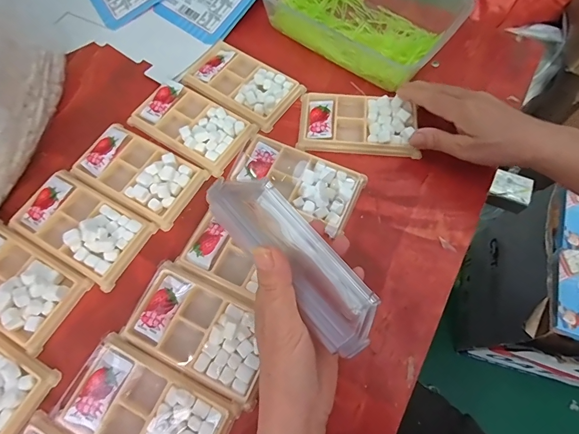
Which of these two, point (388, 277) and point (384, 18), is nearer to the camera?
point (388, 277)

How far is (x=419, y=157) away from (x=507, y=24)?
0.680 m

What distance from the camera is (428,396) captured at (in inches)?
15.26

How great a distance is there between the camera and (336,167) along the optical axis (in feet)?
1.235

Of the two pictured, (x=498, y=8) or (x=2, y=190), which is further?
(x=498, y=8)

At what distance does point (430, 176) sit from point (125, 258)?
331 millimetres

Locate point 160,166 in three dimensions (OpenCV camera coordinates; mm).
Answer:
(-138, -54, 373)

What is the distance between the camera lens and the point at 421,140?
14.25 inches

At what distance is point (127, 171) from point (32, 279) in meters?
0.141

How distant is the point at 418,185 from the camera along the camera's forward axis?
379 mm

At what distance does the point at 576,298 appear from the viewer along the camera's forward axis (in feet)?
1.889

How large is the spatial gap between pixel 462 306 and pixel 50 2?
1.060 metres

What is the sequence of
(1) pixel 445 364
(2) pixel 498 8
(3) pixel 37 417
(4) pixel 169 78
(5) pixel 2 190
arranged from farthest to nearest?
(1) pixel 445 364, (2) pixel 498 8, (4) pixel 169 78, (5) pixel 2 190, (3) pixel 37 417

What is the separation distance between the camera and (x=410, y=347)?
12.43 inches

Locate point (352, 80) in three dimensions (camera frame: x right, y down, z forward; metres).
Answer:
(0.080, -0.171, 0.437)

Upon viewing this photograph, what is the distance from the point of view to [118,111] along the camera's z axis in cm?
43.0

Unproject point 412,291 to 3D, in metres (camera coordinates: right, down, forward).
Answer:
(0.118, 0.071, 0.334)

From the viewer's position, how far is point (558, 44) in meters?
0.781

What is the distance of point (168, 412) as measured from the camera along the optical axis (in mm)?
289

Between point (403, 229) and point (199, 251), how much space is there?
0.208m

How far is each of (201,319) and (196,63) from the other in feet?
1.034

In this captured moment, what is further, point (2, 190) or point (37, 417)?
point (2, 190)

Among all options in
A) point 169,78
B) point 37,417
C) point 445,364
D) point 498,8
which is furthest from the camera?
point 445,364
